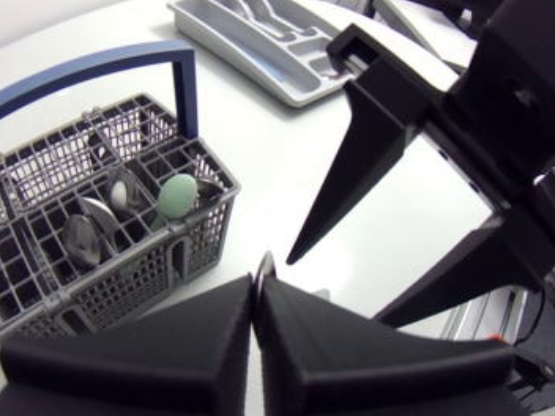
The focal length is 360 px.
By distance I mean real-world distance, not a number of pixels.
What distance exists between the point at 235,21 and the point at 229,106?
22.2 centimetres

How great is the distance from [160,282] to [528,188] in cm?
27.1

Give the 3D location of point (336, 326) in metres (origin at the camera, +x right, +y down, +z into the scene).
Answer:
(0.011, 0.022, 0.064)

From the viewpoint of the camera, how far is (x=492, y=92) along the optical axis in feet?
0.355

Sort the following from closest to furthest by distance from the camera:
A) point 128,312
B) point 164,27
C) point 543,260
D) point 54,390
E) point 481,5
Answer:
1. point 54,390
2. point 543,260
3. point 128,312
4. point 164,27
5. point 481,5

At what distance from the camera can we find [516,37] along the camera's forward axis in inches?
2.89

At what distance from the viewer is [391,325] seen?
0.138 m

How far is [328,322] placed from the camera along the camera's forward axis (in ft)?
0.220

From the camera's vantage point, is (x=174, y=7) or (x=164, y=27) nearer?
(x=174, y=7)

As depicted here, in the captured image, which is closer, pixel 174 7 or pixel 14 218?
pixel 14 218

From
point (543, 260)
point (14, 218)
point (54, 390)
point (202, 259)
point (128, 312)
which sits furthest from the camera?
point (202, 259)

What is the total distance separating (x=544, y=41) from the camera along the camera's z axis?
6.9 centimetres

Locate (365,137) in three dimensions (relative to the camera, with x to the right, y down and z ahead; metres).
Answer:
(0.035, -0.027, 0.136)

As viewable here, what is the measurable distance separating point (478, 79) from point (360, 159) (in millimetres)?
57

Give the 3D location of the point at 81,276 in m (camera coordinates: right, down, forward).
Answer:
(-0.123, 0.045, 0.198)

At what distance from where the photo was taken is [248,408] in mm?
278

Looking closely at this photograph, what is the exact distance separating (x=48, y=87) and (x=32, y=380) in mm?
177

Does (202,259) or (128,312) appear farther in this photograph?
(202,259)

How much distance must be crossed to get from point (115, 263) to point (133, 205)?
0.044 meters

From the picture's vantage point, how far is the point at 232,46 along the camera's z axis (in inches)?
21.08

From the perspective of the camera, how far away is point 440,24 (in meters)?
1.091

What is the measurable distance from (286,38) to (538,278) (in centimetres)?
63.1

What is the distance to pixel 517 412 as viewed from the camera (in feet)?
0.117
